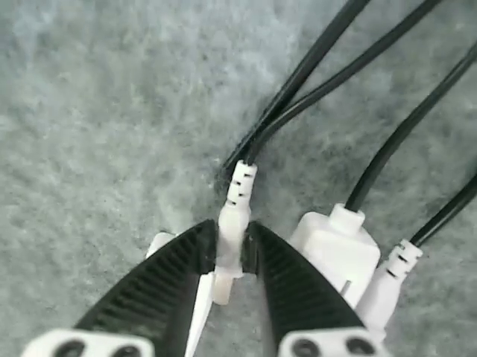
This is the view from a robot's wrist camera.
<question>So how far away from us is the white rectangular socket block @ (335, 243) in this picture (cm)? No need to be exact. Reply in plain English.</question>
<answer>Roughly 12 cm.</answer>
<question>Along its longest axis, how long is the ribbed strain relief @ (346, 221) (cm)? No need to be exact. Reply in plain English.</question>
<answer>1 cm, roughly.</answer>
<question>Distance between the ribbed strain relief @ (346, 221) and the white rectangular socket block @ (335, 243) please
(in cm) No need to be exact. Reply in plain English.</question>
<answer>The distance is about 1 cm.</answer>
<question>What is the distance between the camera and the ribbed strain relief @ (346, 221) (cm)? No need to be exact. Reply in plain English.</question>
<answer>12 cm or so.</answer>
